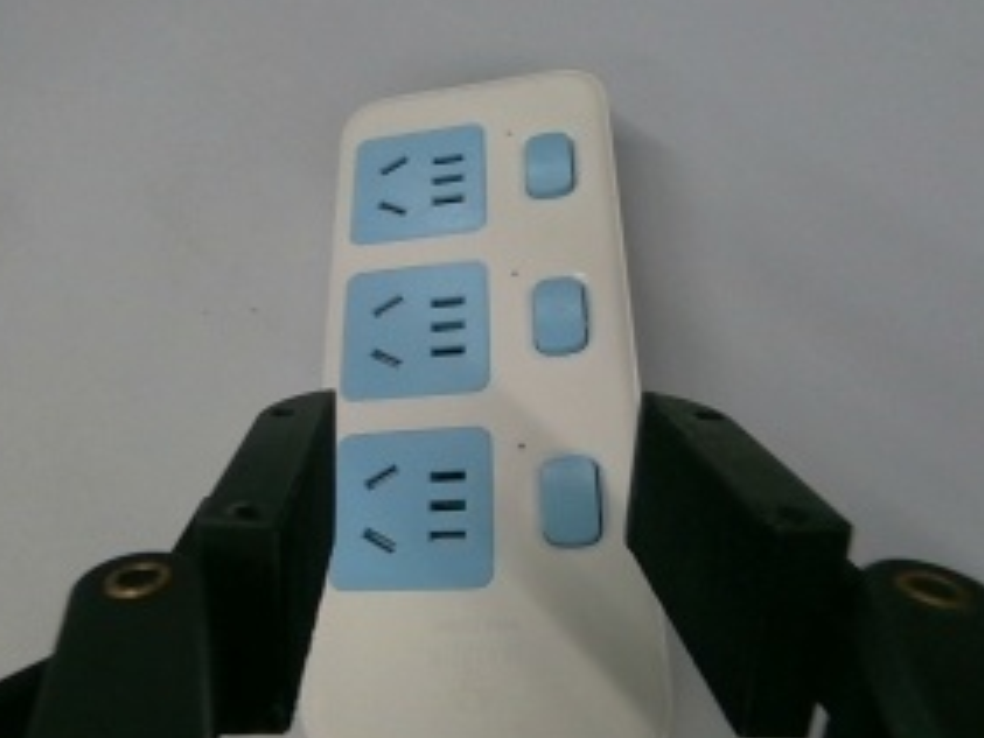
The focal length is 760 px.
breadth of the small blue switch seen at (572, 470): 1.1 cm.
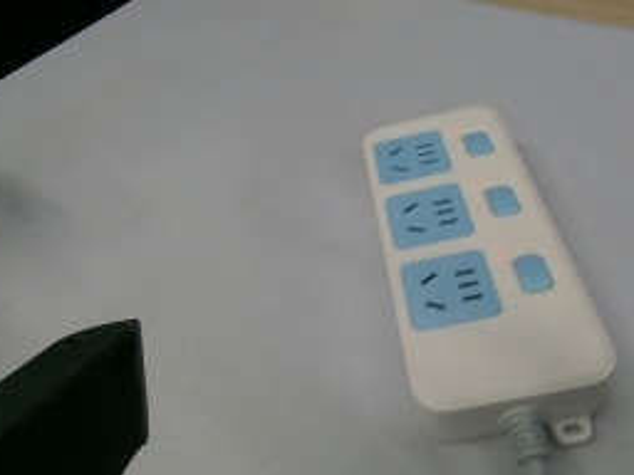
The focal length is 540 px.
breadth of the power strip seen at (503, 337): 6.9 cm.
